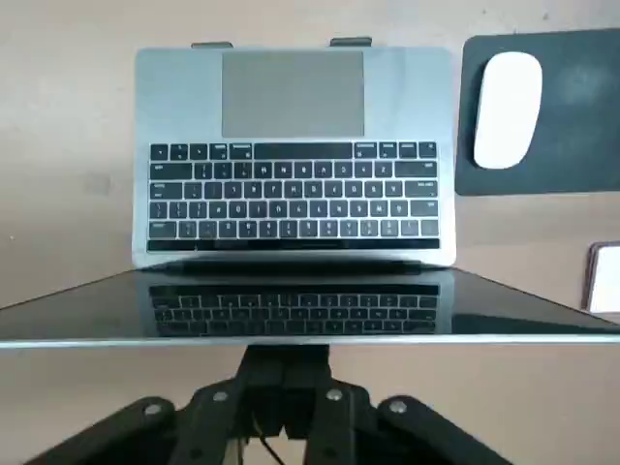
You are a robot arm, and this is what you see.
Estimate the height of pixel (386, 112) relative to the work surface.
4.4 centimeters

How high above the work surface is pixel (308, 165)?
6.1 centimeters

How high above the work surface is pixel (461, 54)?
0.0 centimeters

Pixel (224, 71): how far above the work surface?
3.3 centimeters

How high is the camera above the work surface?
41.9 centimeters

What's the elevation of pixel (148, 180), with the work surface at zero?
6.5 centimeters

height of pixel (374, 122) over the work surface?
4.7 centimeters

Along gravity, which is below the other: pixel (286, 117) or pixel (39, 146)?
Pixel (39, 146)

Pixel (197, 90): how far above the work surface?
3.9 centimeters

